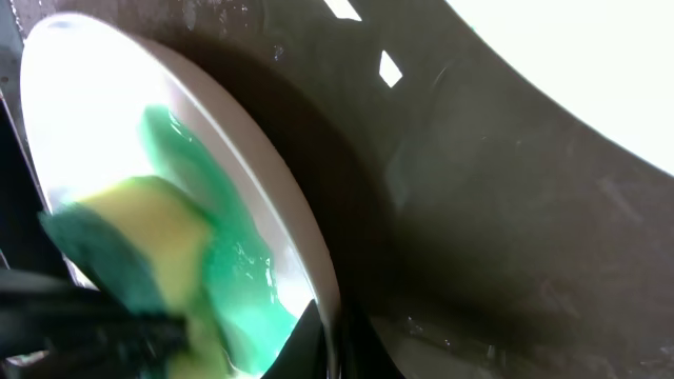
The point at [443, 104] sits 0.069 m from the camera.
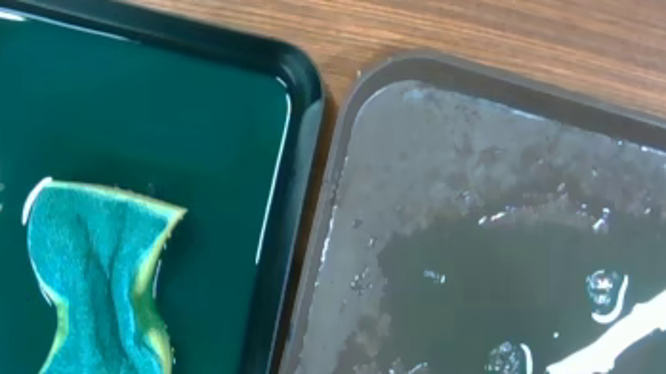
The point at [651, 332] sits 0.392 m from the camera.
